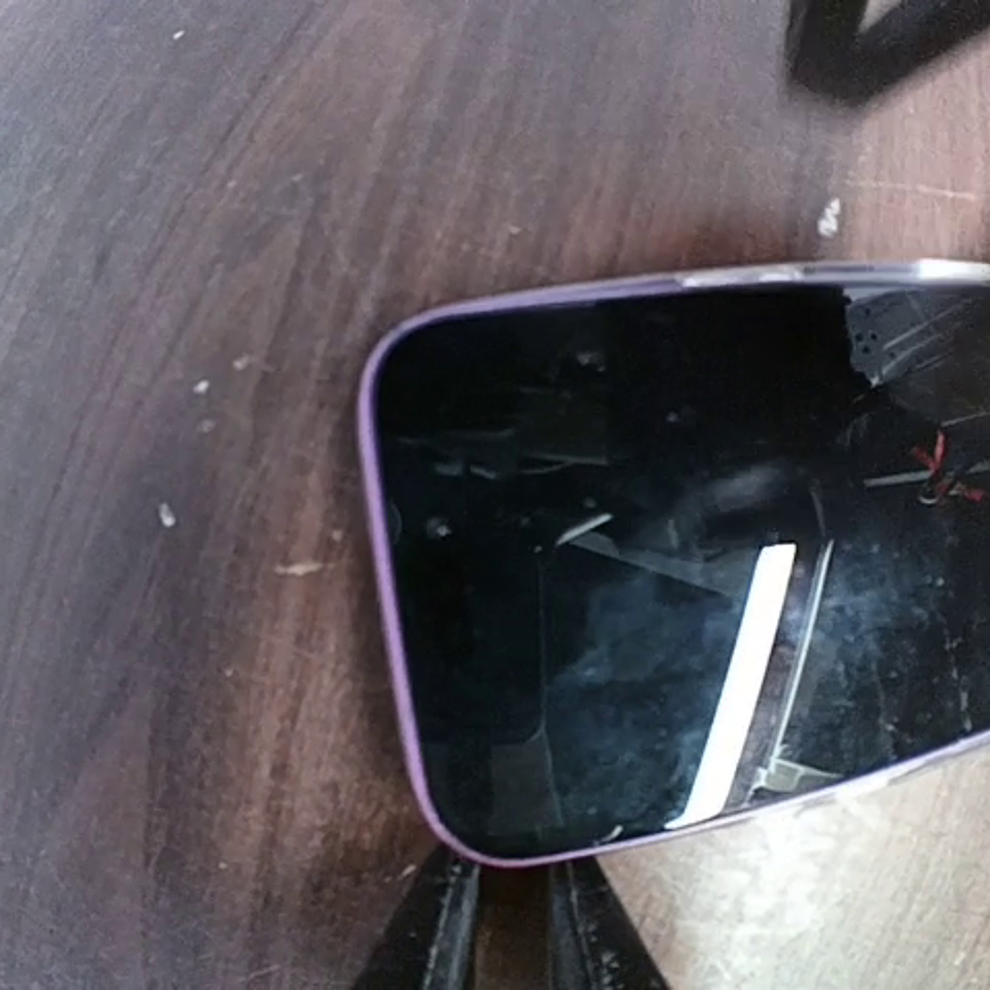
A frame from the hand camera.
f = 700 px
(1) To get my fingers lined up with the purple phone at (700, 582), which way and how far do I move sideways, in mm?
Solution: 23 millimeters right.
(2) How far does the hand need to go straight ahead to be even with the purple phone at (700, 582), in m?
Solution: 0.010 meters.
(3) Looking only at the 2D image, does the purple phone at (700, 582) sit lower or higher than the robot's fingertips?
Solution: Higher.
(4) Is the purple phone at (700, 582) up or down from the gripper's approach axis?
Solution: Up.
